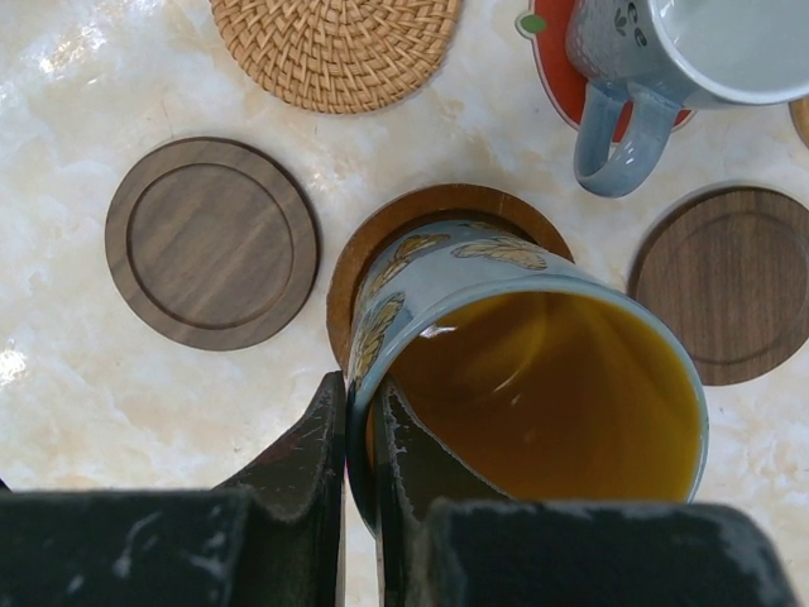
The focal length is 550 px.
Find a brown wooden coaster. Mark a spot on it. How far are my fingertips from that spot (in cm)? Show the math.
Where the fingertips would meet: at (365, 383), depth ≈ 14.9 cm
Brown wooden coaster: at (210, 234), depth ≈ 22.8 cm
Forward = object depth - fingertip depth = 22.8 - 14.9 = 7.9 cm
Right of the fingertips ≈ -6.7 cm
Down from the fingertips ≈ -5.1 cm
Total distance = sqrt(forward^2 + right^2 + down^2) = sqrt(7.9^2 + (-6.7)^2 + (-5.1)^2) = 11.5 cm
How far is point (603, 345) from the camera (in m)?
0.159
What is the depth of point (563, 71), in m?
0.217
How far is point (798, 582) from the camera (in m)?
0.287
